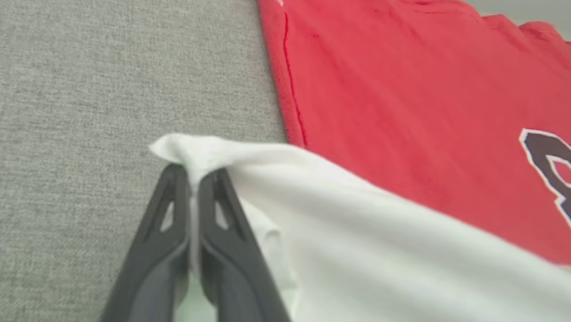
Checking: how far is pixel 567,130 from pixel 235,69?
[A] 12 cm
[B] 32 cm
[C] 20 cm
C
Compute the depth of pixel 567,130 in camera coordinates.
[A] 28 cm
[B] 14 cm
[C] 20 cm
A
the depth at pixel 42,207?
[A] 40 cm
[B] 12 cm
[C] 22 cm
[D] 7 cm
B
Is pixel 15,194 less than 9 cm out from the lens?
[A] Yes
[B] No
B
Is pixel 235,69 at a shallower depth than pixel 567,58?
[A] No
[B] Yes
B
